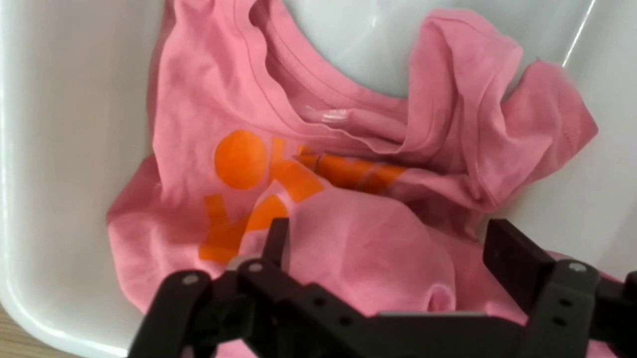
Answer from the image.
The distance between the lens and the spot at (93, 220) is 0.192 m.
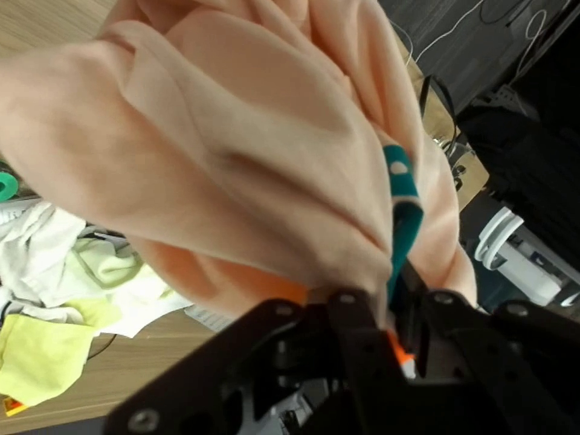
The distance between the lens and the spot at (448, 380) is 0.104 m.
